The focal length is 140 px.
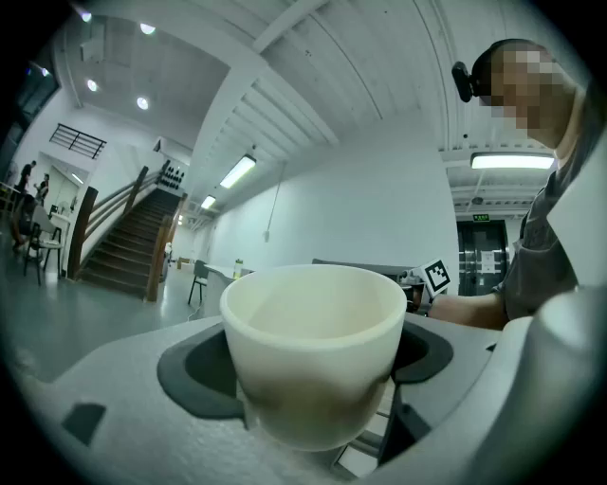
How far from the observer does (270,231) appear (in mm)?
1904

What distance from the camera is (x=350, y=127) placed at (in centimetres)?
139.4

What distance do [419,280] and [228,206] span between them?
445.7 centimetres

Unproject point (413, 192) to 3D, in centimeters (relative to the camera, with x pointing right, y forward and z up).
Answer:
(76.4, 86.4, 35.9)

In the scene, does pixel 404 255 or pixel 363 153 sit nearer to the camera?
pixel 404 255

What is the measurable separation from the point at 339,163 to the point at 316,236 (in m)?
0.838

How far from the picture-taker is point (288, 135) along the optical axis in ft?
5.498

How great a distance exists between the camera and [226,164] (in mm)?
2354

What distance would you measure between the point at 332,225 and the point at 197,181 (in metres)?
3.768

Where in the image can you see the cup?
(313,350)

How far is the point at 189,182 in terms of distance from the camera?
2.689 metres

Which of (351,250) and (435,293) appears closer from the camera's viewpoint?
(435,293)

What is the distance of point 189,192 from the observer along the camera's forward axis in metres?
3.244

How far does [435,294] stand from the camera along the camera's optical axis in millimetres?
207

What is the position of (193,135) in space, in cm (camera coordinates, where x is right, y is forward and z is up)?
(-438.0, 387.0, 411.6)

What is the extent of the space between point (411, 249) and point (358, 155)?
3.425 feet

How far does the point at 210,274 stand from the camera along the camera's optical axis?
5.396 ft

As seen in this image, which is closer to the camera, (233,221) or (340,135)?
(340,135)
